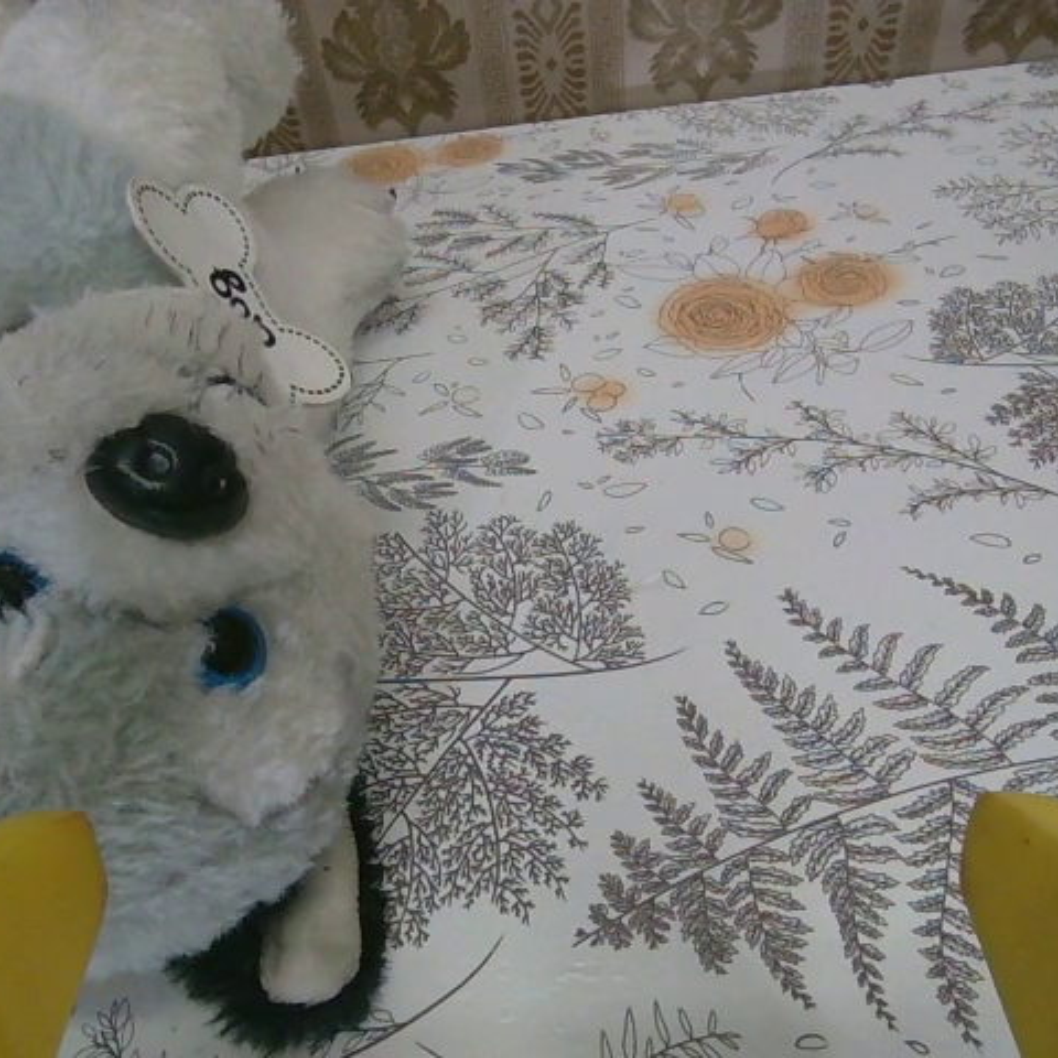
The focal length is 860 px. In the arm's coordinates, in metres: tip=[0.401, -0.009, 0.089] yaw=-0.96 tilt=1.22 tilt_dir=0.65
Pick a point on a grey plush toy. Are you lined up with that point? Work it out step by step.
Grey plush toy: at (87, 574)
Going straight down, the gripper lands at: (575, 1025)
Offset right in the image ~ -0.058 m
Offset up in the image ~ 0.037 m
Image right, in the arm's axes = (cos(yaw), sin(yaw)) = (cos(-0.96), sin(-0.96)) = (0.574, -0.819)
Image up, in the arm's axes = (-sin(yaw), cos(yaw)) = (0.819, 0.574)
Move = offset right * image right + offset up * image up = -0.058 * (0.574, -0.819) + 0.037 * (0.819, 0.574) = (-0.003, 0.069) m
Target = tip + move = (0.401, -0.009) + (-0.003, 0.069) = (0.398, 0.060) m
Distance to move = sqrt((-0.003)**2 + 0.069**2) = 0.069 m
Lined up (within 0.02 m)? 0.069 >= 0.02, so no
